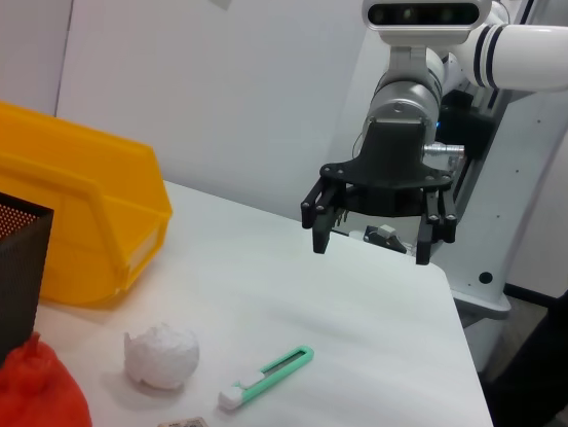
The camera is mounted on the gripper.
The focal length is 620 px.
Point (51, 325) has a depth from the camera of 495 millimetres.
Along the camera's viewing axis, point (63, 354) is 464 millimetres out.
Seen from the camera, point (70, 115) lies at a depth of 911 millimetres.
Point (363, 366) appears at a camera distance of 567 millimetres.
